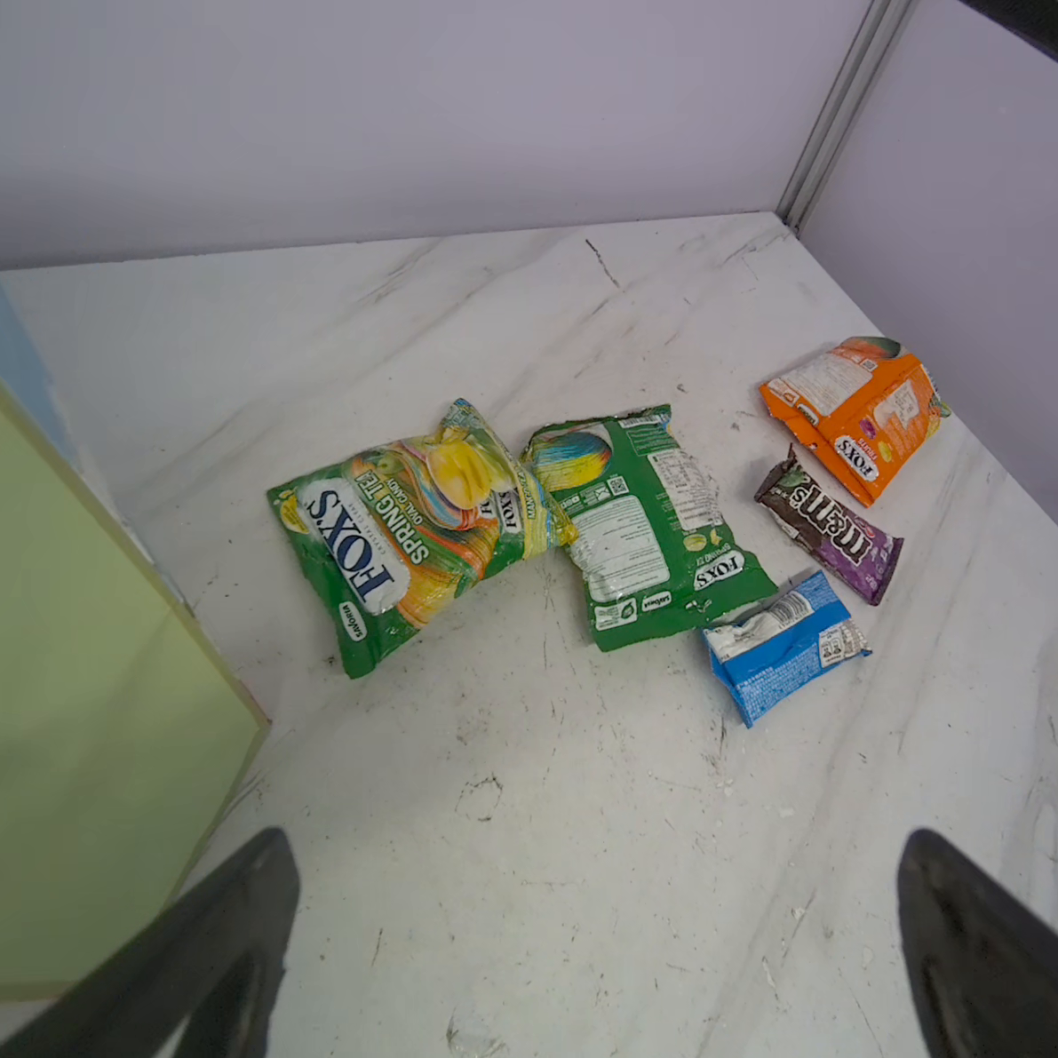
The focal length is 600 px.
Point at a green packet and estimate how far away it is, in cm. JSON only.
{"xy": [668, 571], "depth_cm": 38.5}
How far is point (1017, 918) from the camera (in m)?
0.073
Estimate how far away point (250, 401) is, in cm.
41.0
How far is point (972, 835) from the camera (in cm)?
36.7
